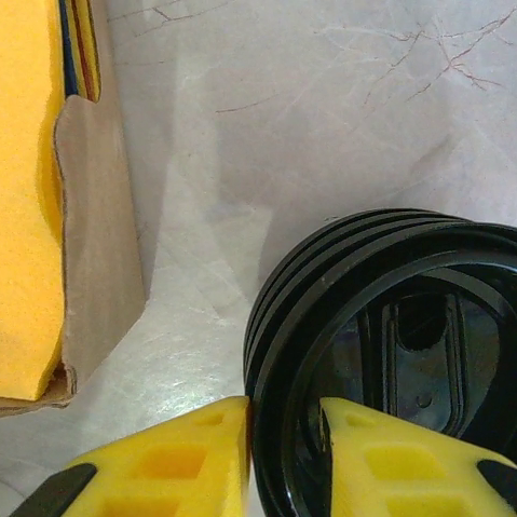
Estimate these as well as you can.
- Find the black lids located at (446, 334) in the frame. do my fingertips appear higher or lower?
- Lower
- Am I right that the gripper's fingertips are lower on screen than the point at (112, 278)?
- Yep
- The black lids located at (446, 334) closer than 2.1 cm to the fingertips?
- Nope
